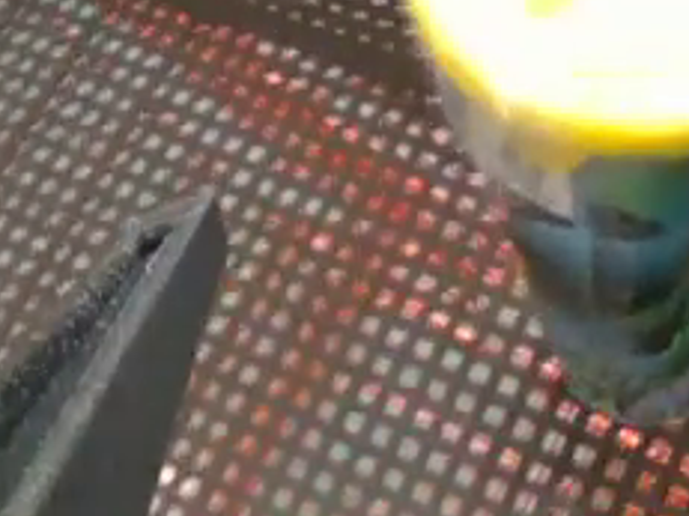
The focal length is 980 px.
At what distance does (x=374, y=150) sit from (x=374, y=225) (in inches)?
1.17

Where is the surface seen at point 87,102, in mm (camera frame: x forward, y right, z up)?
(422, -99, 62)

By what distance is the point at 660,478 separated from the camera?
31.3 centimetres

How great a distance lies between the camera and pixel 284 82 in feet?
1.305

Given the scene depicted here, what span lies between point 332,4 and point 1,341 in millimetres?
178

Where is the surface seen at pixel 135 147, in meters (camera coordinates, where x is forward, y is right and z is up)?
(0.408, -0.078, 0.043)

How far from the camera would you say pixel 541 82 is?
13.1cm

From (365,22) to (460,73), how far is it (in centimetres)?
23.7

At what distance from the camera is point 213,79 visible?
1.340 ft

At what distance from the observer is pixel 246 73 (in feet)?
1.329

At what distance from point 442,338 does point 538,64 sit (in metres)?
0.224

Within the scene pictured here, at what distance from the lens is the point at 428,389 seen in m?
0.346

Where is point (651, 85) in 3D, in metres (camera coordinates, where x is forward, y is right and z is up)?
(0.128, 0.042, 0.023)

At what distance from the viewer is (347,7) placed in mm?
364

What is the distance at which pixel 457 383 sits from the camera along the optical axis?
13.51 inches

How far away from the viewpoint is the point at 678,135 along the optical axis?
126mm
